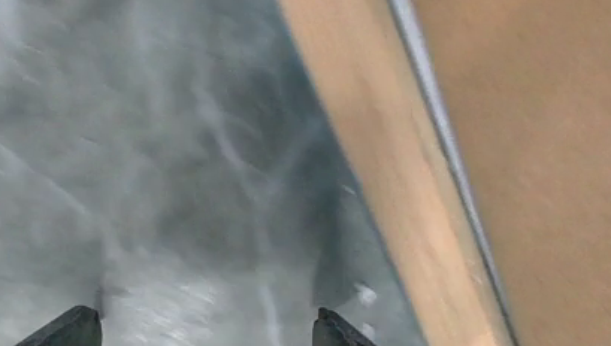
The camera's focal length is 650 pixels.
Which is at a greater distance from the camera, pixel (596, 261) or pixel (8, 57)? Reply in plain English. Pixel (596, 261) is further.
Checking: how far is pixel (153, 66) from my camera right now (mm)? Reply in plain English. 130 mm, roughly.
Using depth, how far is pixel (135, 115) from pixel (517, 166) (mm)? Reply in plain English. Close to 80 mm.
